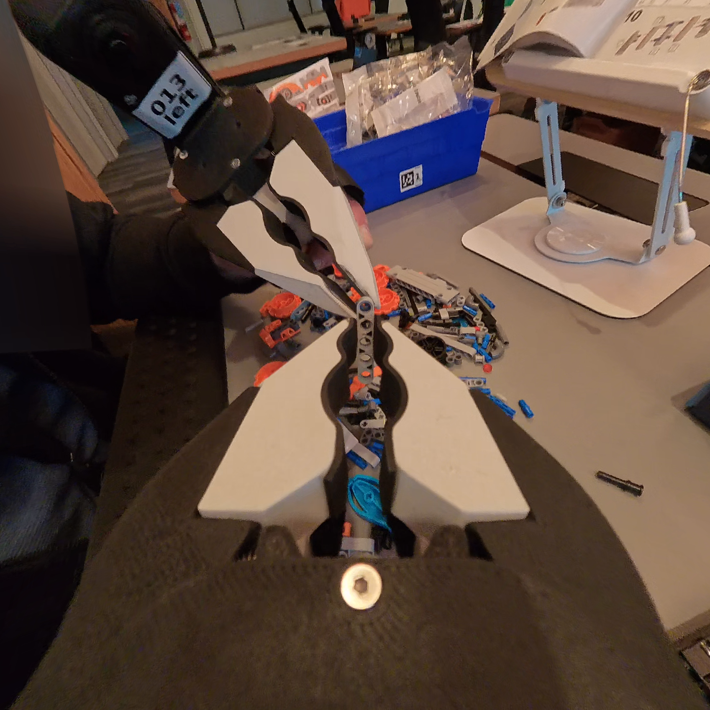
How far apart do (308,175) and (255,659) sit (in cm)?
18.7

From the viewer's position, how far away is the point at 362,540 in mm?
217

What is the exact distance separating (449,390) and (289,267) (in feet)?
0.368

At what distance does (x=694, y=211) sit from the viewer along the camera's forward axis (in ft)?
1.299

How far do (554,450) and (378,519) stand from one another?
0.137m

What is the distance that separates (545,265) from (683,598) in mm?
309

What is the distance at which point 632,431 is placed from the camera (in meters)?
0.237

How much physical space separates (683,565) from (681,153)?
10.77 inches

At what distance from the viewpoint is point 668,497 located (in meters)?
0.207

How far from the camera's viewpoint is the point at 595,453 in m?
0.233

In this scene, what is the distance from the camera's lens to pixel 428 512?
0.068 m

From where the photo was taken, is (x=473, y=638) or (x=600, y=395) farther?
(x=600, y=395)

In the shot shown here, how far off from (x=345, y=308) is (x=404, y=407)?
8.5cm

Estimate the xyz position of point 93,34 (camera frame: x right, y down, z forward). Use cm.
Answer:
(-10.4, -12.9, 13.9)

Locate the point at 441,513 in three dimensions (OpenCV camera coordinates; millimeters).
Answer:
(17, 31, 65)

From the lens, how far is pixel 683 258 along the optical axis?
1.115 feet

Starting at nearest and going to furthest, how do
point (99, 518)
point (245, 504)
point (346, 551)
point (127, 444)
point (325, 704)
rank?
point (325, 704), point (245, 504), point (346, 551), point (99, 518), point (127, 444)

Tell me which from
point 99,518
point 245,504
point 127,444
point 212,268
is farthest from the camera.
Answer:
point 212,268

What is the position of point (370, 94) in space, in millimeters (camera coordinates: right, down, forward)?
(28, -448, 580)

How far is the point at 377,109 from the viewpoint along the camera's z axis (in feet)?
1.855

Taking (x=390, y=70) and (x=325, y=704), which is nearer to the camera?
(x=325, y=704)

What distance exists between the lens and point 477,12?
2444 millimetres

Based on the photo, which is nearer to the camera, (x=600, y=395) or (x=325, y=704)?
(x=325, y=704)
